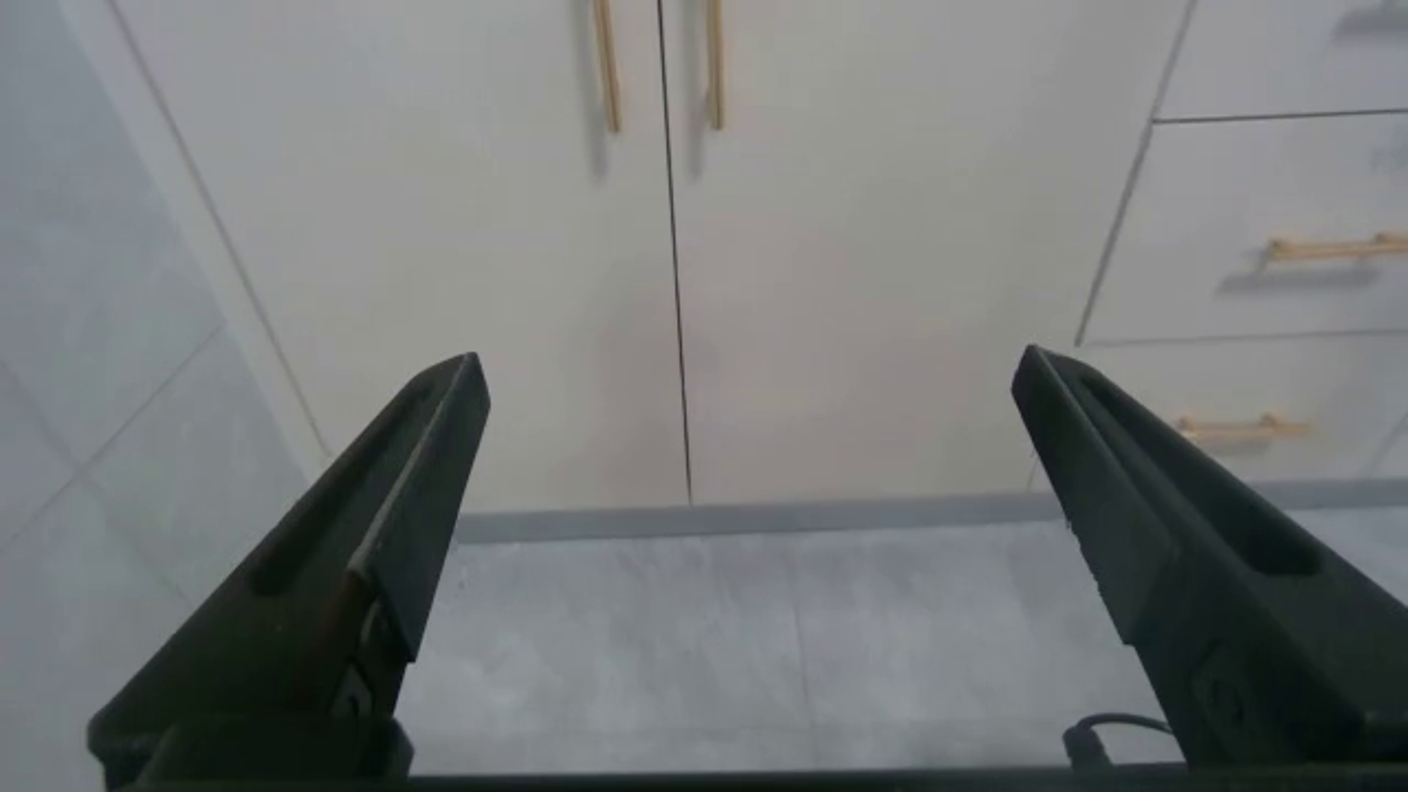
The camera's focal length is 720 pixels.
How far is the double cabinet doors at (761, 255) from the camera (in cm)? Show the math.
Real span ~ 81.0 cm
Opposite edges: (236, 255), (1098, 255)
Span in the image = 1098 - 236 = 862 px
Distance from the camera = focal length * real span / span in the image = 720 * 81.0 / 862 = 67.7 cm
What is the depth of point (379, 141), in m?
0.587
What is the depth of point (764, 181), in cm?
62.5
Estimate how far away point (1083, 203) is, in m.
0.645
